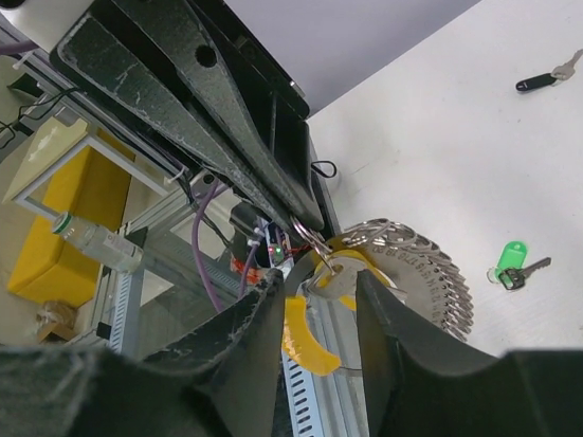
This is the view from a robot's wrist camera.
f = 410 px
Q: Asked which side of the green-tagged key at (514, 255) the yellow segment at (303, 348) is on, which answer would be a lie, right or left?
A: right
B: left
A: A
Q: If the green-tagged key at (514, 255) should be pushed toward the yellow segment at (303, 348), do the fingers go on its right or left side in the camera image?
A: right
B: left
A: A
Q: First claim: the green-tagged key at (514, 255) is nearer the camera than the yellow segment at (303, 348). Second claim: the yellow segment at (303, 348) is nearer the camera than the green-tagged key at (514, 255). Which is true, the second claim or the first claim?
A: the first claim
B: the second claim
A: B
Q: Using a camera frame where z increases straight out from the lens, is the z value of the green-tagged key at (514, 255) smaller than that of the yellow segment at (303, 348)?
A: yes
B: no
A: B
